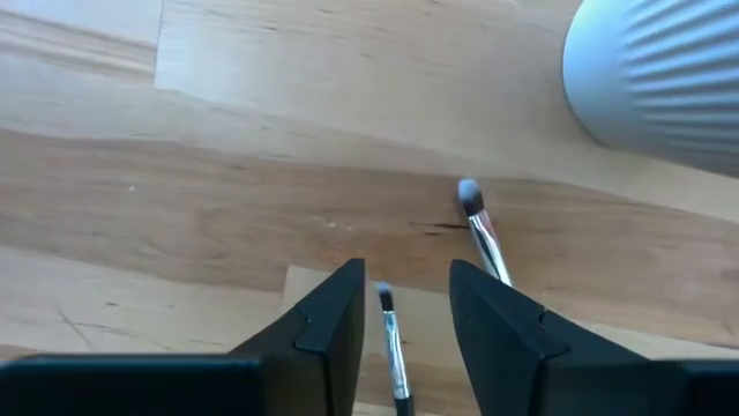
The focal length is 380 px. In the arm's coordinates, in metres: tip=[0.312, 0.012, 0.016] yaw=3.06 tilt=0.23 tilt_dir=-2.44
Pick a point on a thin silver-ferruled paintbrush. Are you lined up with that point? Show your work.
Thin silver-ferruled paintbrush: at (398, 376)
Spot straight below the gripper: (398, 264)
Gap right in the picture ≈ 0.000 m
Gap up in the picture ≈ -0.039 m
Picture right, in the arm's axes = (cos(yaw), sin(yaw)) = (cos(3.06), sin(3.06)) = (-0.997, 0.082)
Picture up, in the arm's axes = (-sin(yaw), cos(yaw)) = (-0.082, -0.997)
Move = gap right × picture right + gap up × picture up = 0.000 × (-0.997, 0.082) + (-0.039) × (-0.082, -0.997) = (0.003, 0.039) m
Target = tip + move = (0.312, 0.012) + (0.003, 0.039) = (0.315, 0.051) m
Distance to move = √(0.003² + 0.039²) = 0.039 m
Lined up (within 0.02 m)? 0.039 ≥ 0.02, so no
